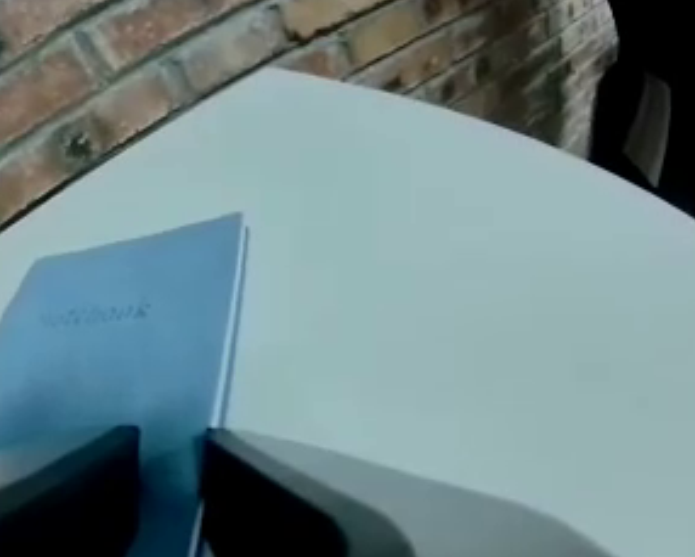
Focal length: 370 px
Pixel (375, 88) is further than the notebook at (110, 373) by how much? Answer in a sentence. -> The gap is 0.321 m.
How far off is pixel (20, 251) from whoever took this picture? Tell me briefly. -> Looks like 0.202 m.
The notebook at (110, 373) and pixel (380, 74): distance? Answer in a sentence. -> It comes to 0.447 m.
In terms of depth, which comes first from the camera: pixel (314, 8) or pixel (193, 229)? Answer in a sentence. -> That's pixel (193, 229).
